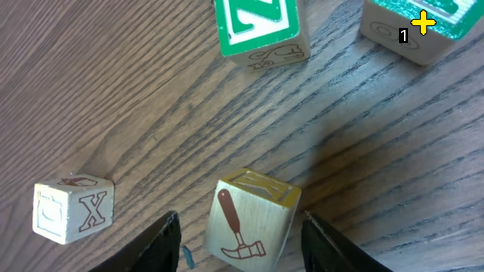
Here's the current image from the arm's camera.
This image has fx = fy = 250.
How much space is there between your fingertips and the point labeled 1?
~8.8 centimeters
